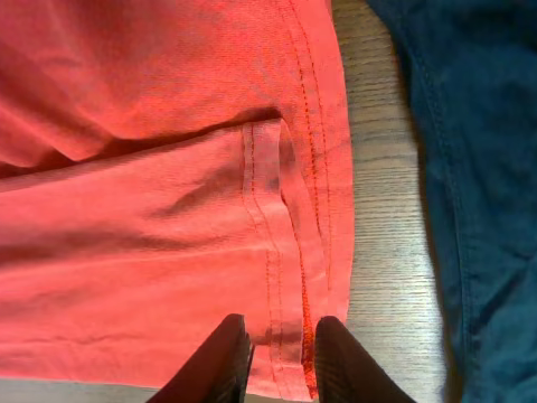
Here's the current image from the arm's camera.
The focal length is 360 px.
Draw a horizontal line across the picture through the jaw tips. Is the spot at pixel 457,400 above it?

no

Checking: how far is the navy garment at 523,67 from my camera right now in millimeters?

136 millimetres

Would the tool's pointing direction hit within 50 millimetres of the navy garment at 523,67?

no

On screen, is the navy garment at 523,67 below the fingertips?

no

